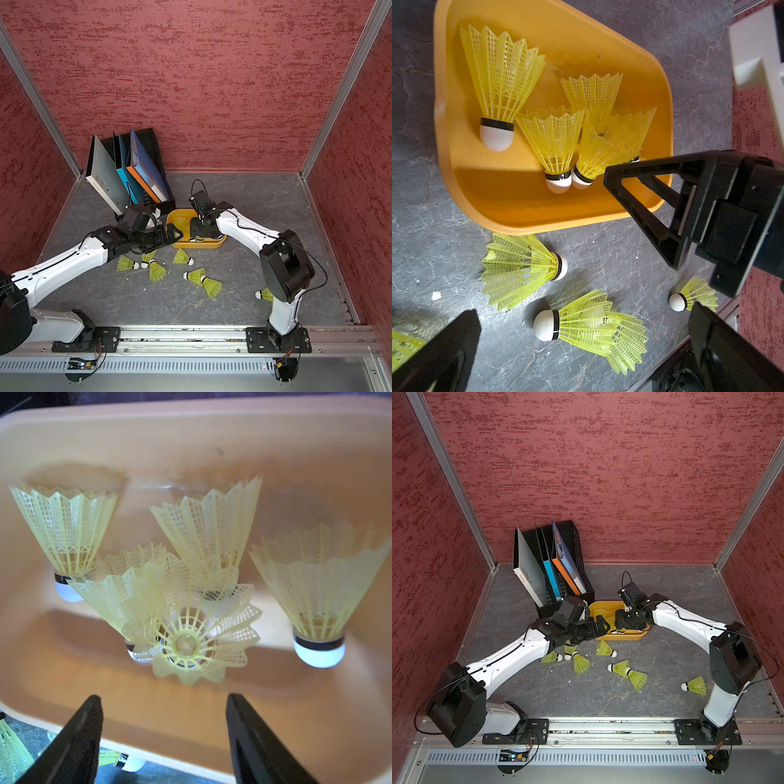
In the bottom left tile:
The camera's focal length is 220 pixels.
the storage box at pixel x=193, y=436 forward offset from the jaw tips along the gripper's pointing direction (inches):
2.6
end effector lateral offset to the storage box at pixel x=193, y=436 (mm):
14 to the right
